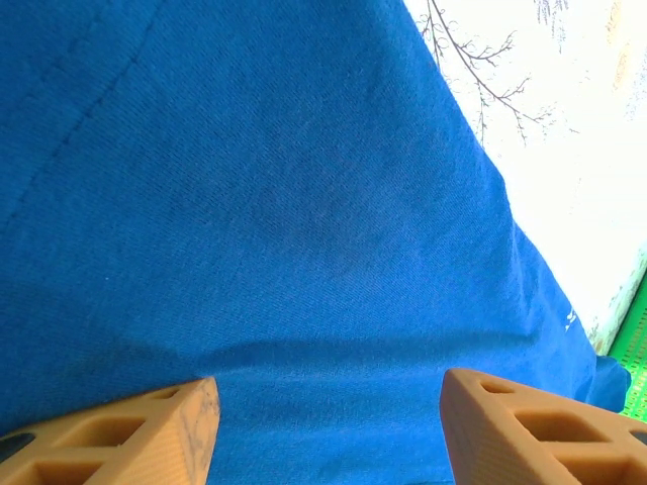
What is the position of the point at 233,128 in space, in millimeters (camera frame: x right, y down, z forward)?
(-18, -23, 81)

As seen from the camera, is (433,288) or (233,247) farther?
(433,288)

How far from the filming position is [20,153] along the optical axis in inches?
2.32

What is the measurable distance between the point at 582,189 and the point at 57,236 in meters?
0.284

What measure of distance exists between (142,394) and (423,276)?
91 millimetres

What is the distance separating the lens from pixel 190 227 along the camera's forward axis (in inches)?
3.18

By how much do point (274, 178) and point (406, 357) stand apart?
3.33 inches

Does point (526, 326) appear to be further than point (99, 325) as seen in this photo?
Yes

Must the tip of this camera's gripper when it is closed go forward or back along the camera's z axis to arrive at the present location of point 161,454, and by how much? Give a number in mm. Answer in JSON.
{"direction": "back", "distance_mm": 27}

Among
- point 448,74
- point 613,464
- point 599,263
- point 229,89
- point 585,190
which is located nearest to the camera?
point 613,464

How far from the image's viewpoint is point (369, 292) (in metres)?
0.120

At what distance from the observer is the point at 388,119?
0.340 ft

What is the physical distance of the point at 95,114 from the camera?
64 millimetres

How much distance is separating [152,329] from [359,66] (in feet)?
0.247

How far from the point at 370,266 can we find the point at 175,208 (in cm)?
6.0

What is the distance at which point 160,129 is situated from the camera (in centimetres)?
7.2

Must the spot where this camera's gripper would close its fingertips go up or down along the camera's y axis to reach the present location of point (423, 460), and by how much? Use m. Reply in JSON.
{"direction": "down", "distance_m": 0.062}

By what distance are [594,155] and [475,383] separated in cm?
23.6

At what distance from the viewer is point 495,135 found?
0.156 m

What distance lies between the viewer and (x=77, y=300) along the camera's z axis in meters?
0.072

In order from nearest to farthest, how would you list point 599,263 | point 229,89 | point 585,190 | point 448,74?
1. point 229,89
2. point 448,74
3. point 585,190
4. point 599,263

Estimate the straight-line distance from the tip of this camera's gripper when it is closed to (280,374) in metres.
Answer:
0.017

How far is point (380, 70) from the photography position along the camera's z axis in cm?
9.7

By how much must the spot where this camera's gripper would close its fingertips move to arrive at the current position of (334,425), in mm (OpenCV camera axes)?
(3, 26, 37)

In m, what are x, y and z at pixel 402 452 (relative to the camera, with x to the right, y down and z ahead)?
(0.035, 0.087, 0.165)

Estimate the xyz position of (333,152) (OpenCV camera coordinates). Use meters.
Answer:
(0.003, -0.022, 0.098)

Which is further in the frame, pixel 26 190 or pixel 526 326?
pixel 526 326
